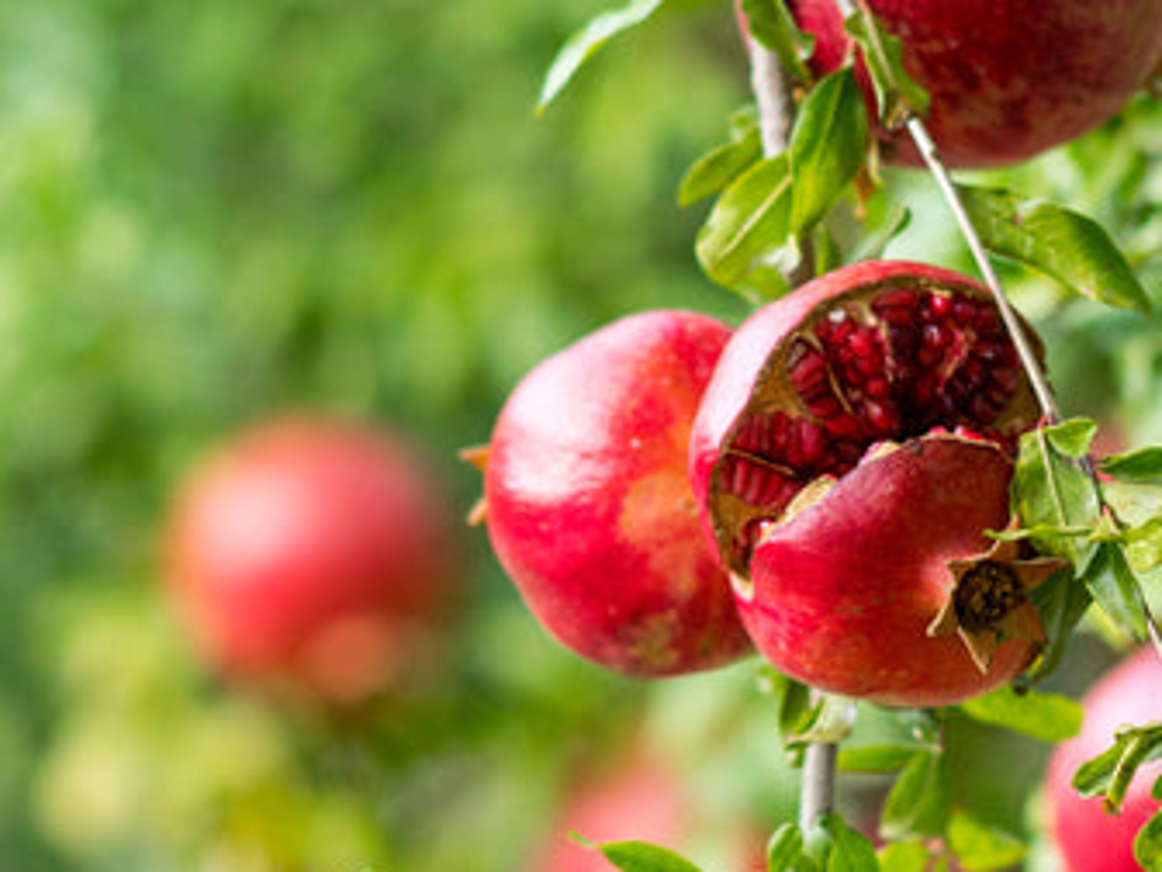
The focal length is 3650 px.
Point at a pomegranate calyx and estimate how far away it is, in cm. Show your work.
Location: (994, 600)
Endpoints: (959, 638), (1032, 558)
Size in the image = sqrt((1032 - 959)^2 + (638 - 558)^2) = 108 px
Actual size ≈ 2.0 cm
Depth = focal length * actual size / size in the image = 3650 * 2.0 / 108 = 67.6 cm
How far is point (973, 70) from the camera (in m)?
0.765
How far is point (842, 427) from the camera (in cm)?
71.0
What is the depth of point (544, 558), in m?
0.766
